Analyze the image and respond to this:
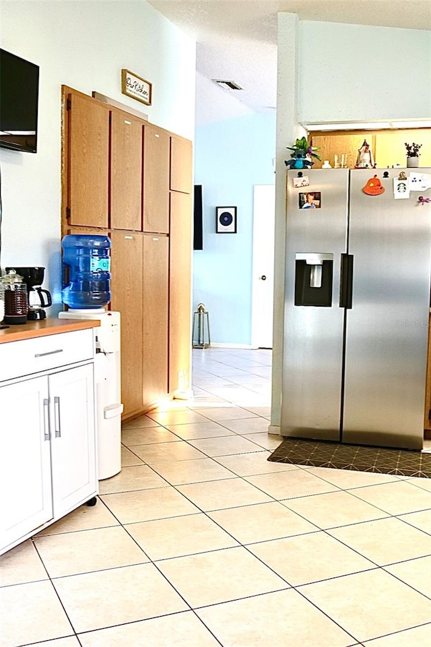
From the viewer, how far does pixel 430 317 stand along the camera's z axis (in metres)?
4.54

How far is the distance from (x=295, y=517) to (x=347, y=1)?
10.2 ft

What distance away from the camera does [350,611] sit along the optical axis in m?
2.36

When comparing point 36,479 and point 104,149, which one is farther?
point 104,149

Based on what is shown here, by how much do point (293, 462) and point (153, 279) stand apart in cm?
183

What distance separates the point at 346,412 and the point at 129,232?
1.93m

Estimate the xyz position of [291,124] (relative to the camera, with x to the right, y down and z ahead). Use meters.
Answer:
(0.53, -1.39, 4.64)

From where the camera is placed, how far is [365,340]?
4.39 meters

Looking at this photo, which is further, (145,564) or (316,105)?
(316,105)

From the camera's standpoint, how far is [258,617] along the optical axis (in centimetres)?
231

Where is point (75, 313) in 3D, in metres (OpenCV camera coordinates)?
(-0.77, -0.05, 3.68)

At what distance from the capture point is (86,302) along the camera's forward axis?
3.90m

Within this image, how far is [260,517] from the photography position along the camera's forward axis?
3.19 m

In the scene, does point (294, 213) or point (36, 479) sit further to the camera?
point (294, 213)

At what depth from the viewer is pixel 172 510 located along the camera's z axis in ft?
10.6

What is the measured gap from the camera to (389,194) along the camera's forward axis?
429 centimetres

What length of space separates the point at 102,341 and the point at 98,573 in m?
1.40

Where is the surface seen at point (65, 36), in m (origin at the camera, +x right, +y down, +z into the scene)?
(-0.87, -1.67, 3.88)

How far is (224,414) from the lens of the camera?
5266 mm

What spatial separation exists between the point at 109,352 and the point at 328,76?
2.51 metres

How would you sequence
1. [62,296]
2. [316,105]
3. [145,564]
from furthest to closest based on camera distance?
[316,105] > [62,296] > [145,564]

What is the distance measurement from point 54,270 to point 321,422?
6.67 feet

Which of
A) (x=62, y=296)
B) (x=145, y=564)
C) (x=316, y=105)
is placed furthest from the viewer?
(x=316, y=105)
